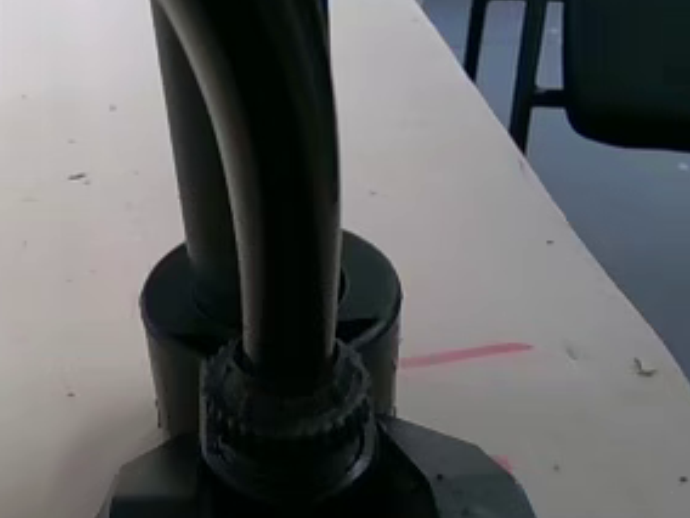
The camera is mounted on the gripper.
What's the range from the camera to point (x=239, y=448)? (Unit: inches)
approx. 3 in
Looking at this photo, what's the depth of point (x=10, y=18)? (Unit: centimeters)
approx. 21 cm
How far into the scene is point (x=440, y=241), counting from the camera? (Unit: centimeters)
approx. 15 cm
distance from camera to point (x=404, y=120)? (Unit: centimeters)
approx. 18 cm
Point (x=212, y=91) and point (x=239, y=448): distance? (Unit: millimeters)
approx. 32 mm
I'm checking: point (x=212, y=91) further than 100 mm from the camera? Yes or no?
no
